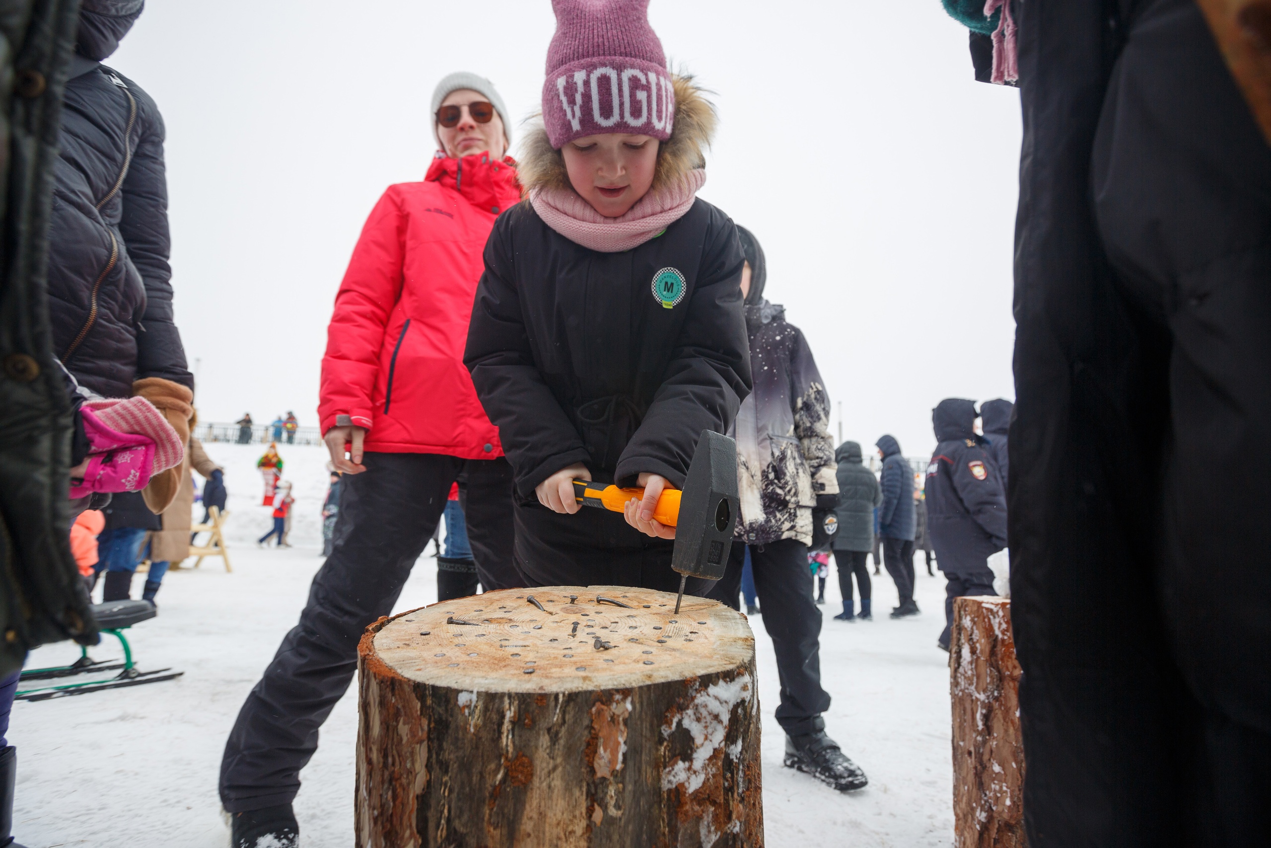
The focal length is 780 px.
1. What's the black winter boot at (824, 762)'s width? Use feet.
0.3 ft
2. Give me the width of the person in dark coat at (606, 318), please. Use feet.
1.4 ft
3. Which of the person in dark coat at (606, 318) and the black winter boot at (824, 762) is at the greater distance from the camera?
the black winter boot
